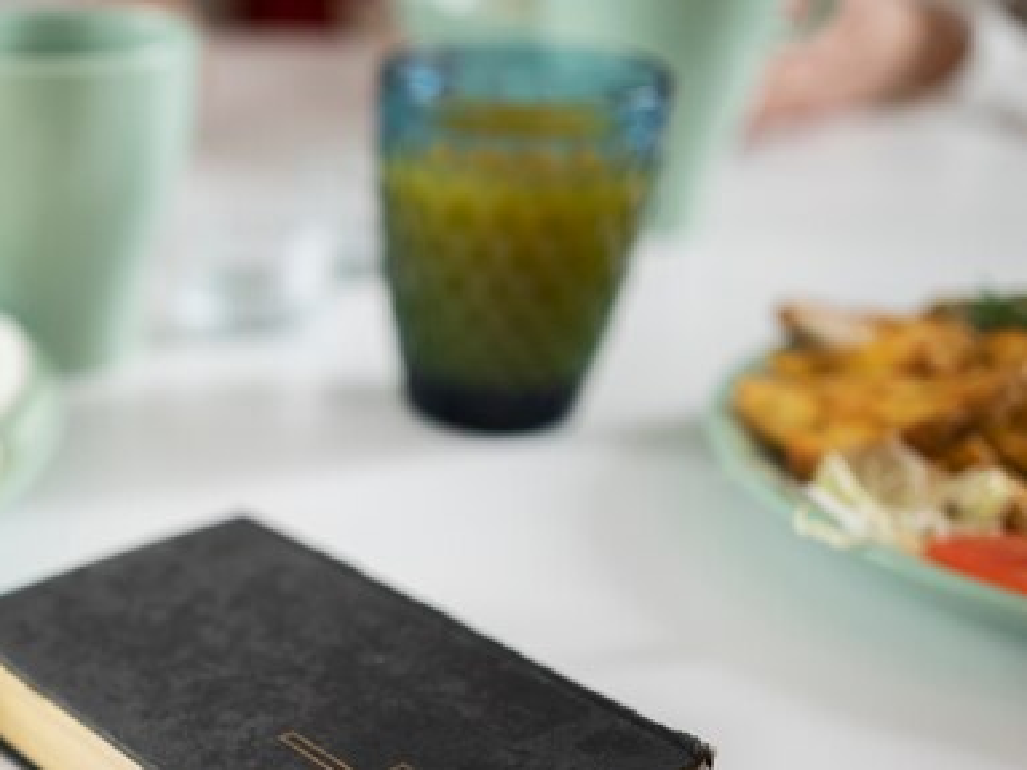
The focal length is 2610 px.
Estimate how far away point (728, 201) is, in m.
1.026
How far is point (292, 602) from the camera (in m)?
0.634
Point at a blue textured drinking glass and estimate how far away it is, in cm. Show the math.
Location: (512, 217)
Edges: (474, 429), (541, 46)
Size in the image = √((541 − 474)² + (429 − 46)²) = 389 px
Actual size ≈ 11.4 cm
Depth = focal length × actual size / size in the image = 2610 × 11.4 / 389 = 76.5 cm
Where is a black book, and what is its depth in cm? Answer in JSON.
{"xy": [332, 755], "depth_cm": 57.0}
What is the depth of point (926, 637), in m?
0.670
